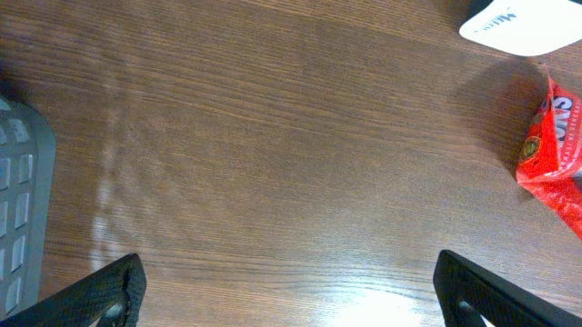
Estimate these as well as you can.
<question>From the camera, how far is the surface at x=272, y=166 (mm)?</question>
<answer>It's roughly 294 mm from the lens.</answer>
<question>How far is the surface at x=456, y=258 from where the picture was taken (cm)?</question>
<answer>The depth is 8.6 cm.</answer>
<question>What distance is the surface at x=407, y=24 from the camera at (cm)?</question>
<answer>Somewhere near 28.5 cm.</answer>
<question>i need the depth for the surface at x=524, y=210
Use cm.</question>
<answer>That's 32.5 cm.</answer>
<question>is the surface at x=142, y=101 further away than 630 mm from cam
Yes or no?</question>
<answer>No.</answer>
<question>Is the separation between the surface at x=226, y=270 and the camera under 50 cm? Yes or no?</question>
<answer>Yes.</answer>
